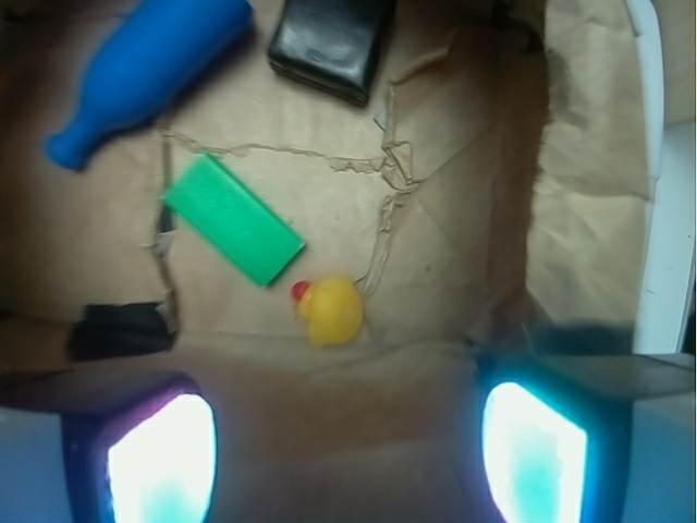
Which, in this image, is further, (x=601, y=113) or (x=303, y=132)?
(x=303, y=132)

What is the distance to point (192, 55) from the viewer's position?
0.468ft

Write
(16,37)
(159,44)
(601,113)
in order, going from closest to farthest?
(601,113) → (159,44) → (16,37)

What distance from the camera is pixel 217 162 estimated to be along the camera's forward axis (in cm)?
15.9

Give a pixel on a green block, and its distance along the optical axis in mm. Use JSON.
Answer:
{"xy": [233, 219], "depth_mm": 162}

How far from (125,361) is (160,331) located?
0.024m

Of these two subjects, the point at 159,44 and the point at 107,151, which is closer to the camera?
the point at 159,44

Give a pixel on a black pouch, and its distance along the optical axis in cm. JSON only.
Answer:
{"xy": [330, 43], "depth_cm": 14.4}

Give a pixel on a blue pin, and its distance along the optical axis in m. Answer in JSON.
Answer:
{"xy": [147, 71], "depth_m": 0.139}

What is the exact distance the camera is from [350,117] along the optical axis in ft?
0.555

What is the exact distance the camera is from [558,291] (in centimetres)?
7.6

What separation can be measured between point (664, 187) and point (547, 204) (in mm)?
154

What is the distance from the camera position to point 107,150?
0.170m

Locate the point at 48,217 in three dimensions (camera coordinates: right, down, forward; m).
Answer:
(-0.145, -0.025, 0.175)

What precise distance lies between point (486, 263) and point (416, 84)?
0.090 metres

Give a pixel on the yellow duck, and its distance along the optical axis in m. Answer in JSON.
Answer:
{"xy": [330, 309], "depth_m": 0.159}

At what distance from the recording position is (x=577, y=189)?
0.238 feet

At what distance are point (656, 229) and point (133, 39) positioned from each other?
0.846ft

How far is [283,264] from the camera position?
0.165 m

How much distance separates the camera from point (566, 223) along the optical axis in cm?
7.4

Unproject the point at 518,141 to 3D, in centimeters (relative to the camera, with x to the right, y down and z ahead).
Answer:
(8.5, -5.7, 15.8)
